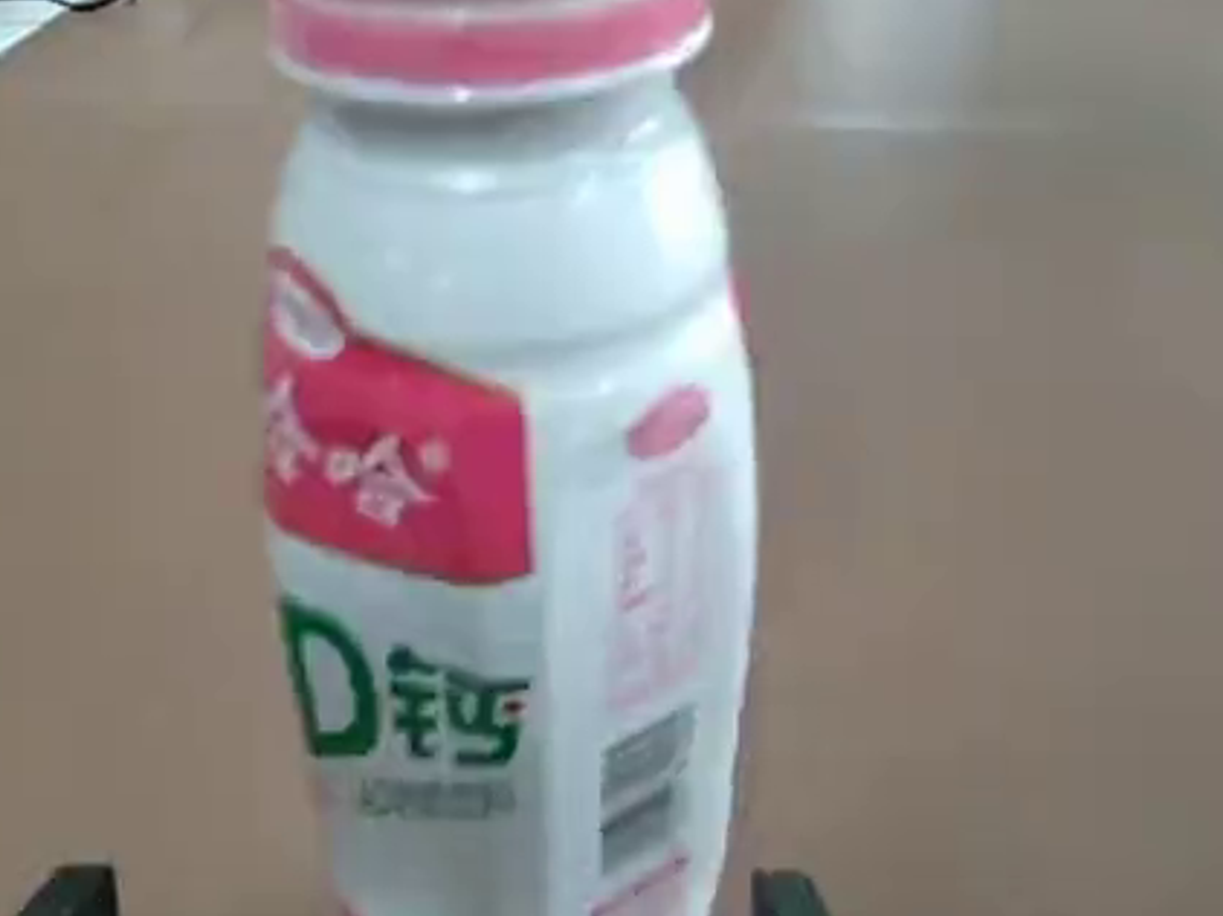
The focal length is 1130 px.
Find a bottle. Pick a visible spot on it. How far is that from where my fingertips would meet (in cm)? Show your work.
Where the fingertips would meet: at (441, 888), depth ≈ 15.6 cm
Bottle: at (511, 398), depth ≈ 10.4 cm
Forward = object depth - fingertip depth = 10.4 - 15.6 = -5.2 cm
Right of the fingertips ≈ 0.9 cm
Down from the fingertips ≈ -6.2 cm
Straight-line distance = √(forward² + right² + down²) = √((-5.2)² + 0.9² + (-6.2)²) = 8.1 cm
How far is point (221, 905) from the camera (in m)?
0.237
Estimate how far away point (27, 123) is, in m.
0.599
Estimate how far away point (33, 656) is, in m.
0.295
